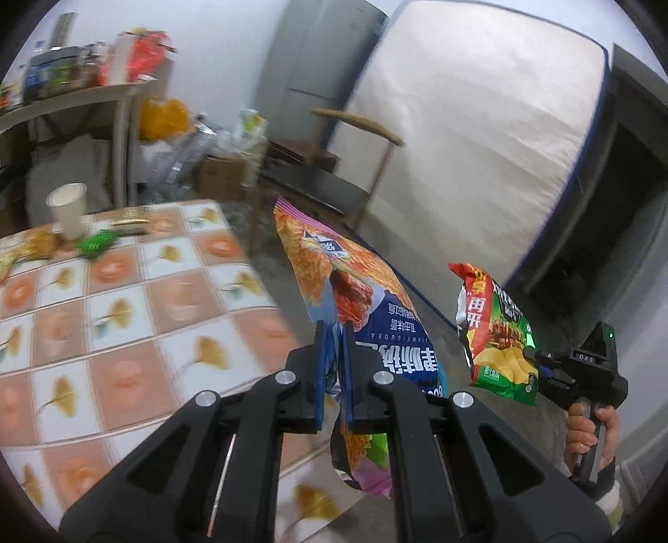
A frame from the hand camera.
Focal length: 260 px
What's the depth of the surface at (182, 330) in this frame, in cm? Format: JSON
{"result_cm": 25.5}
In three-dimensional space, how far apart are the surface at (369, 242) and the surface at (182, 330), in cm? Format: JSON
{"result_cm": 137.0}
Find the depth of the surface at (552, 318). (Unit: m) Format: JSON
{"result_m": 1.795}
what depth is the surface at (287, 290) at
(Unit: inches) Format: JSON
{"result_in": 42.1}
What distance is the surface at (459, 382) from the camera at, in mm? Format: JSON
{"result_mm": 927}
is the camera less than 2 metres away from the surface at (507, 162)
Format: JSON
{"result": true}
